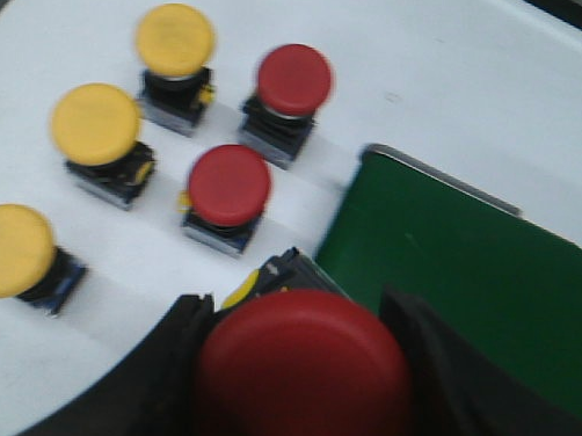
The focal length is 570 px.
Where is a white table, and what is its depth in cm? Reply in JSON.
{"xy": [468, 67], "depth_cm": 37.5}
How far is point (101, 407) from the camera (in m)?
0.077
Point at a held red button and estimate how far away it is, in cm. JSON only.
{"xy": [300, 397], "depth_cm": 9.5}
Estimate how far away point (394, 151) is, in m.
0.271
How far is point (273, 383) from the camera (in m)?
0.095
